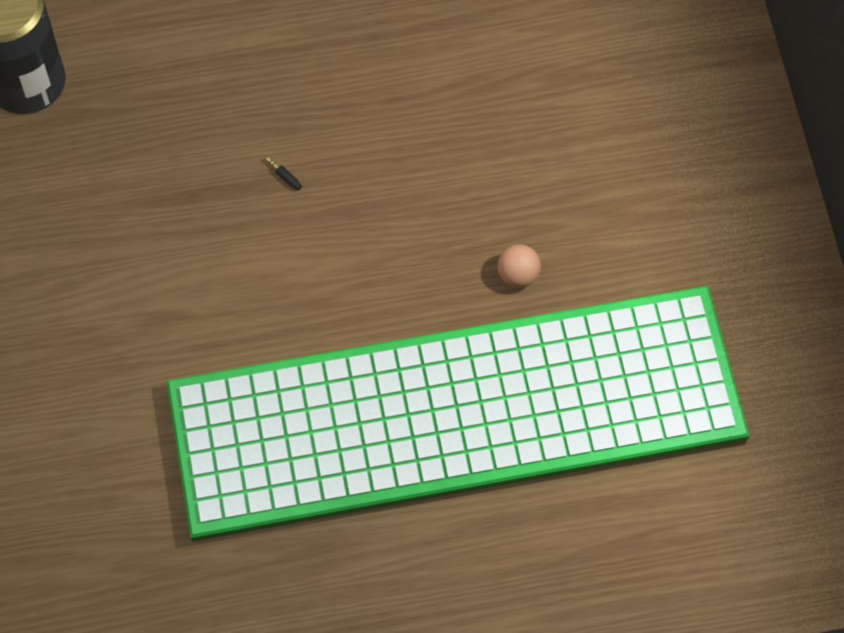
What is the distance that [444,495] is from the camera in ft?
5.14

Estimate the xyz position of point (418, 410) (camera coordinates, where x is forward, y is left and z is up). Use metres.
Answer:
(1.580, 0.003, -0.072)

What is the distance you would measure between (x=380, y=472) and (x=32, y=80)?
430 millimetres

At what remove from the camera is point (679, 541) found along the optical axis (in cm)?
155.6

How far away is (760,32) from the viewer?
5.703 ft

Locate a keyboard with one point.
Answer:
[453, 412]

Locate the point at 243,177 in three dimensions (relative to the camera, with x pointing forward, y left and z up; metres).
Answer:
(1.679, 0.146, 0.114)

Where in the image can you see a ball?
[519, 266]

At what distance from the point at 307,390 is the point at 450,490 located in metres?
0.14

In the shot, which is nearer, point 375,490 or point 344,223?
point 375,490

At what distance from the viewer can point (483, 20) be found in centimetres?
174.2

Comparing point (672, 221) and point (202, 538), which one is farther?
point (672, 221)

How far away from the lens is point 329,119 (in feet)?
5.58

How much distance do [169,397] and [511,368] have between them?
26.6 cm

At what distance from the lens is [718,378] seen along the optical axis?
5.223 feet

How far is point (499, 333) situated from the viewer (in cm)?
160.6

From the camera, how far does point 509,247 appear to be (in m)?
1.63

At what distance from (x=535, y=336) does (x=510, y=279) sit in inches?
1.99
